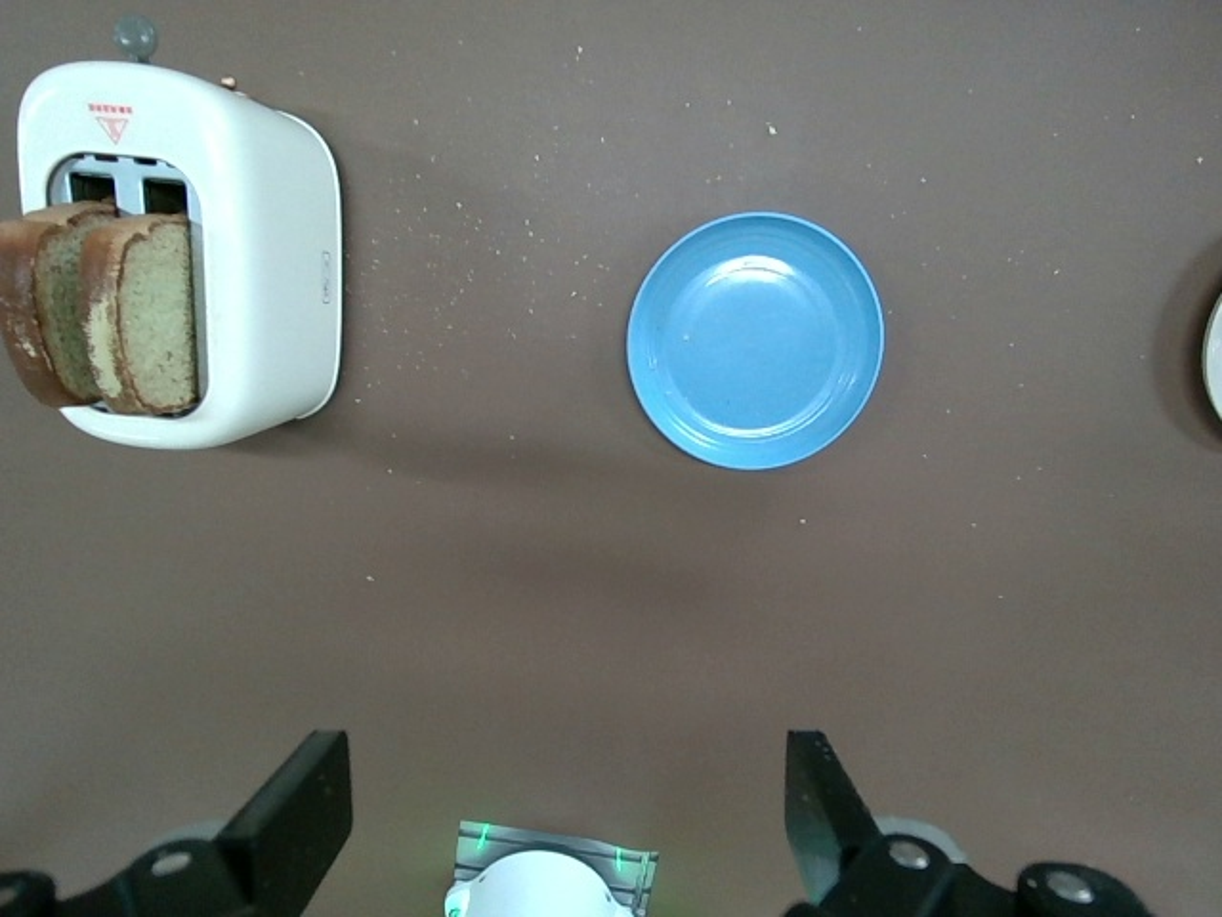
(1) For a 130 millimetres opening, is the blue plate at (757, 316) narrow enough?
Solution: No
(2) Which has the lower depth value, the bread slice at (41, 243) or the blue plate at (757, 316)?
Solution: The bread slice
